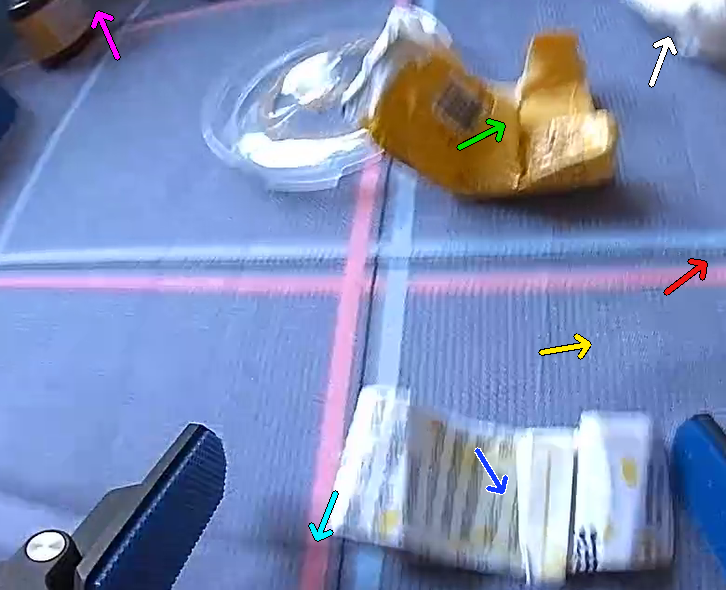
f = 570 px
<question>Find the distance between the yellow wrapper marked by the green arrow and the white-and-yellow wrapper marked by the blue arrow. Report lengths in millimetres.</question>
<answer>95</answer>
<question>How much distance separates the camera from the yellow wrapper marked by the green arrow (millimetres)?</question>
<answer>147</answer>
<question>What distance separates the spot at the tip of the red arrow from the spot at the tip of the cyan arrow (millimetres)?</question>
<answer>115</answer>
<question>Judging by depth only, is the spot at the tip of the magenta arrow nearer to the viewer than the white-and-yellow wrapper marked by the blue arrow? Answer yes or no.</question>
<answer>no</answer>
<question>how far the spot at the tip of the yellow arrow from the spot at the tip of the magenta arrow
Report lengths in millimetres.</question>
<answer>349</answer>
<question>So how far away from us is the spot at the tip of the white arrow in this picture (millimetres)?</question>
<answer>173</answer>
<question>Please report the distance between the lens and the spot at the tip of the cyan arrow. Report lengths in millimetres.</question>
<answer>120</answer>
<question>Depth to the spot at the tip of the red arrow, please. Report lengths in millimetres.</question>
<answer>127</answer>
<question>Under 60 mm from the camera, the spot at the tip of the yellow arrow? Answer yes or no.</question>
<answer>no</answer>
